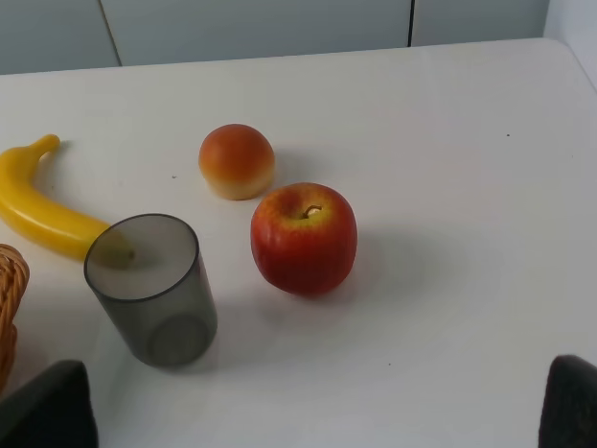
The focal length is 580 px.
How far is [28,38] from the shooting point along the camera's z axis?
76.9 centimetres

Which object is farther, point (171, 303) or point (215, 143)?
point (215, 143)

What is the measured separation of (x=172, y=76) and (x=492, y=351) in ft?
1.48

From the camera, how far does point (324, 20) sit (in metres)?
0.74

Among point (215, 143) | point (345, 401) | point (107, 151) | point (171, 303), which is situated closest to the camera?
point (171, 303)

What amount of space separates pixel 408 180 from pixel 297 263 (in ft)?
0.56

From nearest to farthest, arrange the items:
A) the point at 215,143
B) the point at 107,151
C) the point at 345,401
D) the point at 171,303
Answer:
the point at 171,303, the point at 345,401, the point at 215,143, the point at 107,151

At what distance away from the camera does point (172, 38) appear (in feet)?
2.49

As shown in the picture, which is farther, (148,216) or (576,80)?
(576,80)

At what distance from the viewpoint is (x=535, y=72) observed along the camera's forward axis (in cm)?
61.0

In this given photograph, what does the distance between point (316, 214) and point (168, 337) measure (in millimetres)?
129

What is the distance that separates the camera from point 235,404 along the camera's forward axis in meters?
0.39

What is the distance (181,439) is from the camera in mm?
372

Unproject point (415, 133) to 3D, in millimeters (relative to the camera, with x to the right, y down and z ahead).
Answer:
(113, -87, 559)

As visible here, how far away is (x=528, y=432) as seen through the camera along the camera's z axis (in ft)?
1.18

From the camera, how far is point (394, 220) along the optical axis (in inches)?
19.15

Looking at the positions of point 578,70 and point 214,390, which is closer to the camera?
point 214,390

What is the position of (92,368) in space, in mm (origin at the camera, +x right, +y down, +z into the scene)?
(-146, 103, 411)

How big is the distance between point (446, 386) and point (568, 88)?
361mm

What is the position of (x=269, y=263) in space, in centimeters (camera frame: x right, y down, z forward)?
(-2.0, 2.8, 40.6)

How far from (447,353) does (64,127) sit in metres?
0.44

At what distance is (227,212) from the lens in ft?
1.66

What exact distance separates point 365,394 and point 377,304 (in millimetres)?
72
